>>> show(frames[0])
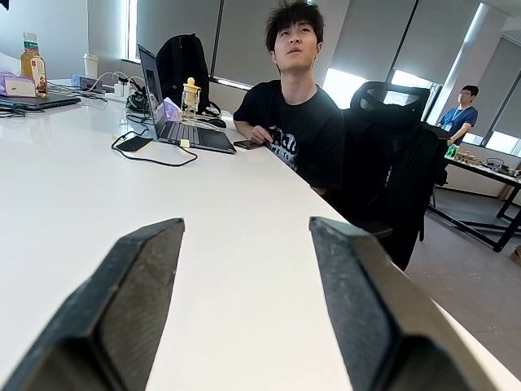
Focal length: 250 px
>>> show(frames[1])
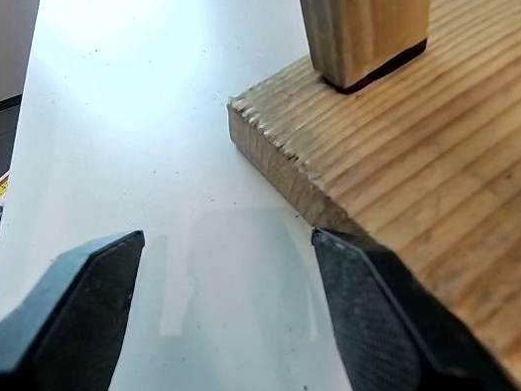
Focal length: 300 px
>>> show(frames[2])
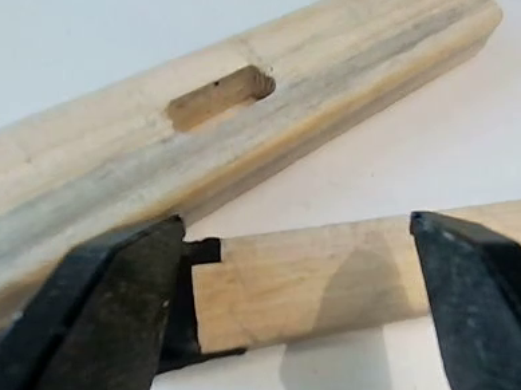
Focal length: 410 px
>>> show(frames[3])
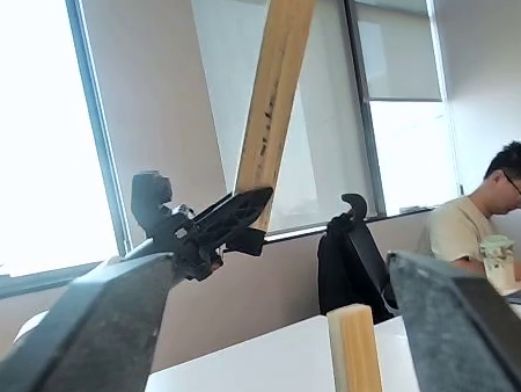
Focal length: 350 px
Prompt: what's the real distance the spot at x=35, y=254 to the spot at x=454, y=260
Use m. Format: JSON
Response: {"answer_m": 1.461}

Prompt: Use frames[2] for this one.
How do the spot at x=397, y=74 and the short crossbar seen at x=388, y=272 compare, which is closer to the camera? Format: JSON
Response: {"answer": "short crossbar seen at x=388, y=272"}

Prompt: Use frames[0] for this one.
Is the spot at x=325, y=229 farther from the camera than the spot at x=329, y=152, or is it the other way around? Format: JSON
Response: {"answer": "spot at x=329, y=152"}

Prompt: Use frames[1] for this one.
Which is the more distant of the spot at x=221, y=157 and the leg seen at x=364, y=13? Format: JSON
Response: {"answer": "spot at x=221, y=157"}

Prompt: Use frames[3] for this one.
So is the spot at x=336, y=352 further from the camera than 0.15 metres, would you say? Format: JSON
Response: {"answer": true}

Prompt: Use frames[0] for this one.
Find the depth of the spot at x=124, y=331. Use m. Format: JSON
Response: {"answer_m": 0.061}

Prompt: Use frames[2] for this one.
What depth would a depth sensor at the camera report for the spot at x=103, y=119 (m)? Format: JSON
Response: {"answer_m": 0.122}

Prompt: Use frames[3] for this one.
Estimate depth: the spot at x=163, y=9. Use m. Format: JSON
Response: {"answer_m": 1.658}

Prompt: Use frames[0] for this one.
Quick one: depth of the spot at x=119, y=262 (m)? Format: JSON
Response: {"answer_m": 0.064}

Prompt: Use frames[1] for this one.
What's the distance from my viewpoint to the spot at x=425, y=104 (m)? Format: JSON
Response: {"answer_m": 0.117}

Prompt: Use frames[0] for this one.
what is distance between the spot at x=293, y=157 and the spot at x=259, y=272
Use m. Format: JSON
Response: {"answer_m": 0.717}

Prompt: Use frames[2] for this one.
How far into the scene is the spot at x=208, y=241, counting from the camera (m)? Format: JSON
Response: {"answer_m": 0.117}

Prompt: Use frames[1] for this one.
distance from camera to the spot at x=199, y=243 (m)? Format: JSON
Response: {"answer_m": 0.114}

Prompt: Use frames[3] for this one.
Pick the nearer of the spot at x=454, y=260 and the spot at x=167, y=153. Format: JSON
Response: {"answer": "spot at x=454, y=260"}

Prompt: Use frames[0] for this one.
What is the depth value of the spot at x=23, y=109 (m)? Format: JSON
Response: {"answer_m": 0.638}

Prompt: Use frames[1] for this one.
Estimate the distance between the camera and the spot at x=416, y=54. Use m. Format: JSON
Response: {"answer_m": 0.132}

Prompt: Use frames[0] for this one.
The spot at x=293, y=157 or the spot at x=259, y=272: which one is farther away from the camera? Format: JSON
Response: {"answer": "spot at x=293, y=157"}

